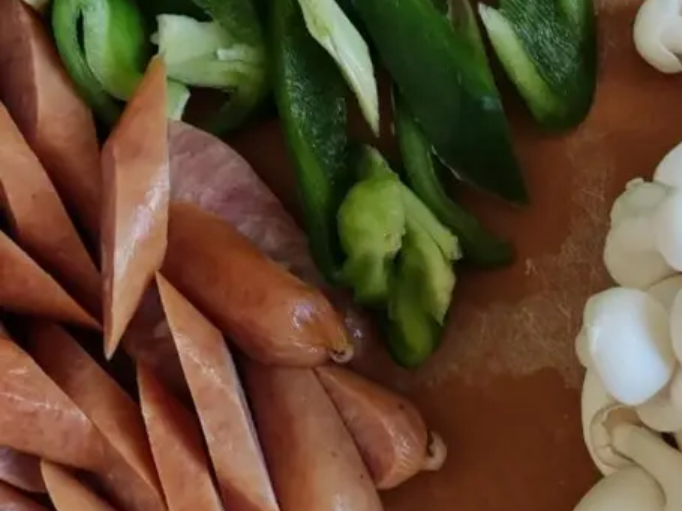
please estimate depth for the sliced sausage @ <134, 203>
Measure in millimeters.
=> Roughly 347 mm.
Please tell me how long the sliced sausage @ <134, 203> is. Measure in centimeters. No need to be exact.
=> Roughly 5 cm.
